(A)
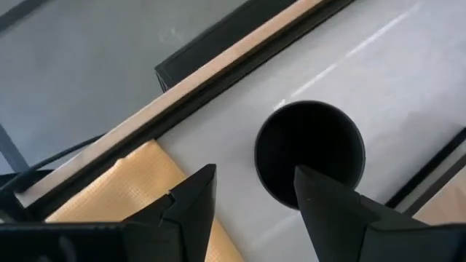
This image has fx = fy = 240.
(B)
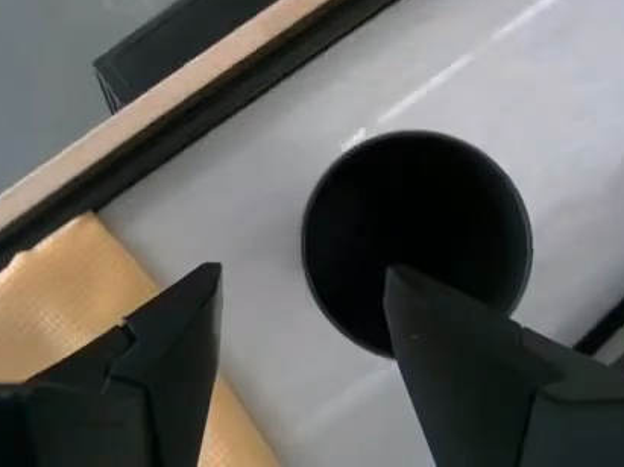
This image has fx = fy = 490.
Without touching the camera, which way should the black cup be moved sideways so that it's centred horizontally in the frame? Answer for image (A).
Left
